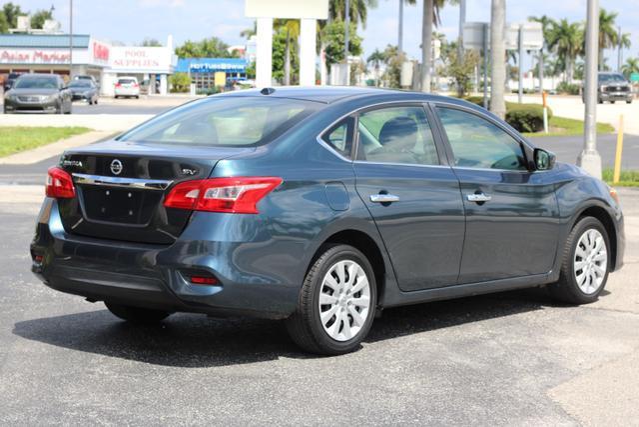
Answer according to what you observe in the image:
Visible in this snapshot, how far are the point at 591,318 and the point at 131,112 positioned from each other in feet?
145

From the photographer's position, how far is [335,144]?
7.04 meters

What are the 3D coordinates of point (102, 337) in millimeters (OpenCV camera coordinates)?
(-1379, 786, 7324)

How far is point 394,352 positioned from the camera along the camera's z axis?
7062mm

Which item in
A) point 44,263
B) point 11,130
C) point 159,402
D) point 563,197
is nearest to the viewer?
point 159,402

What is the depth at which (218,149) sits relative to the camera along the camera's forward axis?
667 centimetres

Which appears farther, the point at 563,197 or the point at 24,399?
the point at 563,197

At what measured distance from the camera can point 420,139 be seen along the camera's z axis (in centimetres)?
761

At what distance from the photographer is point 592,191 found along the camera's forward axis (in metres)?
8.79

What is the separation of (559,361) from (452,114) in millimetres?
1965

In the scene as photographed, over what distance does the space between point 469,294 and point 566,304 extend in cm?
135

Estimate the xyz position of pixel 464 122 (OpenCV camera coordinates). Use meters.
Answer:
(1.01, -0.63, 7.99)

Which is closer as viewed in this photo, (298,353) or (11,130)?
(298,353)

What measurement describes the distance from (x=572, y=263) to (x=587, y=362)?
188 cm

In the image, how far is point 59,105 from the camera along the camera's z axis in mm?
43906

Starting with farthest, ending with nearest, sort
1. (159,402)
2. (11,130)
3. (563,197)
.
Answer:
(11,130) → (563,197) → (159,402)

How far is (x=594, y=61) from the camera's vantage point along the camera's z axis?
1739cm

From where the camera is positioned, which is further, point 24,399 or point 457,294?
point 457,294

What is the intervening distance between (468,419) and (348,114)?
2.36m

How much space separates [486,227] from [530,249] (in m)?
0.55

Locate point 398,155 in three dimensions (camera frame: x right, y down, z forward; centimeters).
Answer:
(51, -37, 739)

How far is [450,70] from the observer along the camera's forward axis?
2160 inches

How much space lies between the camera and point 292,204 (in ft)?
21.4
